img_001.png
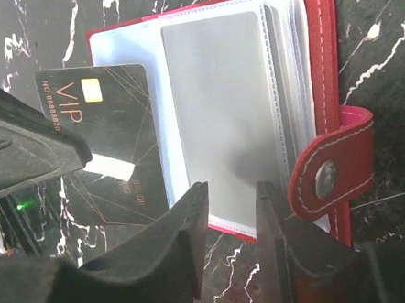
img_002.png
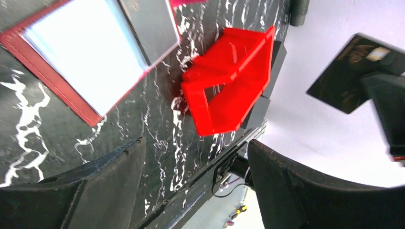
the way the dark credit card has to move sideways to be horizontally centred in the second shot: left.
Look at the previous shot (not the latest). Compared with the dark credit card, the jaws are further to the right in the image.
